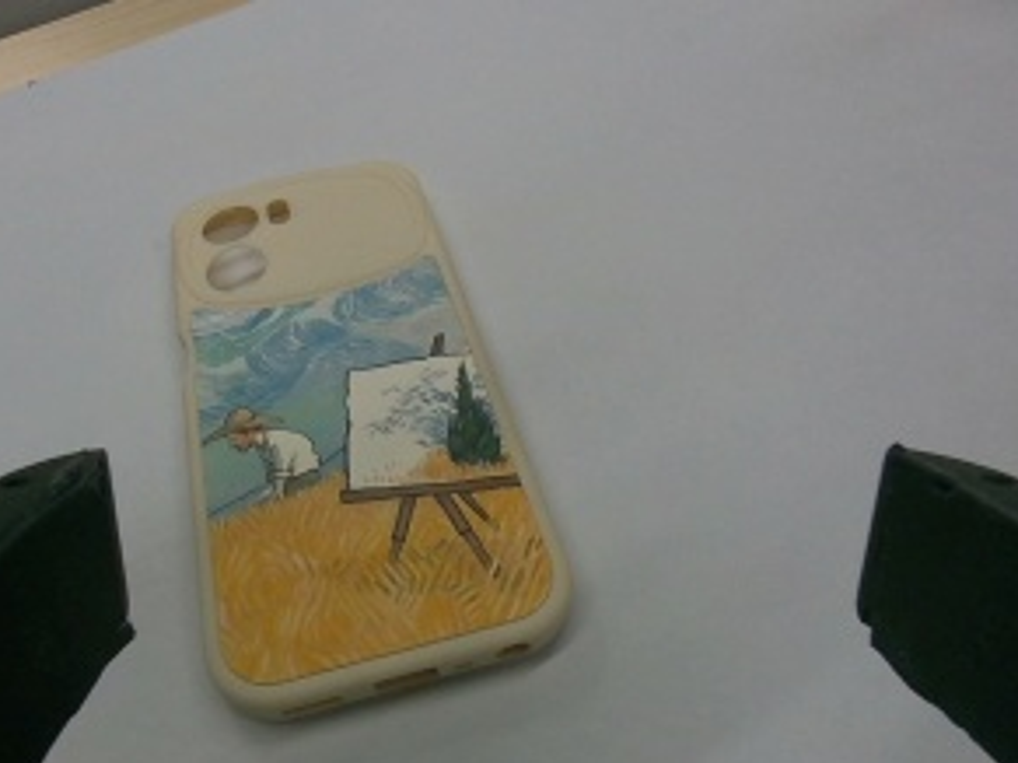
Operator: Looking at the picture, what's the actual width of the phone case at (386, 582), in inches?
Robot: 3.1 in.
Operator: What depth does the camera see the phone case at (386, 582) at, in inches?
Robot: 6.6 in.
